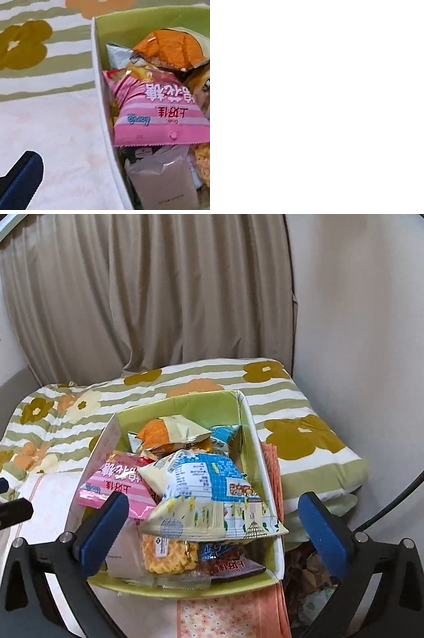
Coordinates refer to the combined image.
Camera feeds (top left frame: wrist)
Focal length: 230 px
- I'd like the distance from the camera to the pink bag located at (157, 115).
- The pink bag located at (157, 115) is at a depth of 240 mm.
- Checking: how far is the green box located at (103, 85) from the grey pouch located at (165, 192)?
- The distance separating the green box located at (103, 85) and the grey pouch located at (165, 192) is roughly 145 mm.
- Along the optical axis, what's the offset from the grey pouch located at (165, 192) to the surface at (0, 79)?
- The range offset of the surface at (0, 79) beyond the grey pouch located at (165, 192) is 423 mm.
